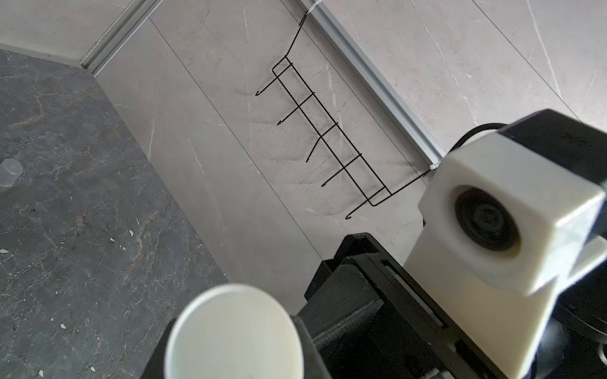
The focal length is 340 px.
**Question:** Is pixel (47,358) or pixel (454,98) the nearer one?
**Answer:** pixel (47,358)

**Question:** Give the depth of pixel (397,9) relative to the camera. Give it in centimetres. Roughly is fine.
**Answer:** 67

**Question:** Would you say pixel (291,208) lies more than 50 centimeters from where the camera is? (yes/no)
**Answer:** yes

